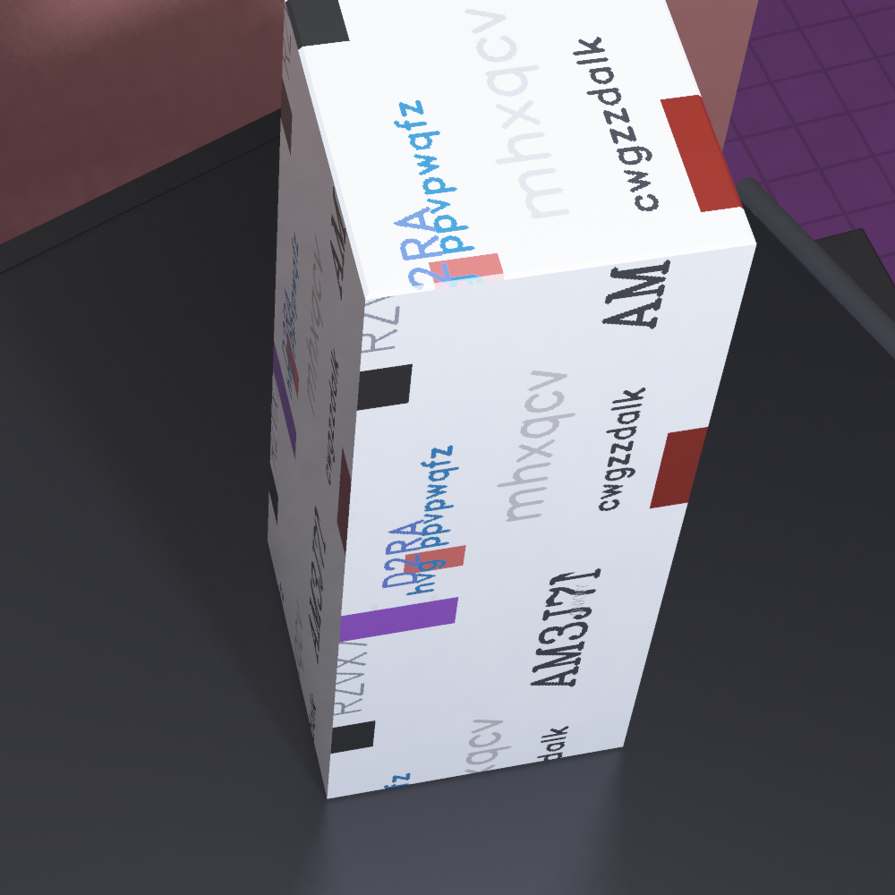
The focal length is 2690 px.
<question>From the camera, how far is the spot at pixel (x=24, y=831) in inches? Round it. Reply in plain English.</question>
<answer>It's 24 inches away.</answer>
<question>So how far away from us is the spot at pixel (x=234, y=703) in this picture in inches? Round it. Reply in plain English.</question>
<answer>Estimated at 25 inches.</answer>
<question>Could you tell me how far apart the box @ (x=488, y=370) and the spot at pixel (x=234, y=703) really are in inches? Round it. Reply in plain English.</question>
<answer>Best guess: 7 inches.</answer>
<question>Compute the depth of the spot at pixel (x=621, y=492) in camera coordinates. In inches, please. Round it. Reply in plain English.</question>
<answer>About 21 inches from the camera.</answer>
<question>How far off is the box @ (x=488, y=370) from whoever took this picture in inches? Round it. Reply in plain English.</question>
<answer>The depth is 19 inches.</answer>
<question>How far apart are the spot at pixel (x=24, y=831) and the spot at pixel (x=23, y=296) in real space, point to point in inches? Round it. Reply in plain English.</question>
<answer>Straight line: 6 inches.</answer>
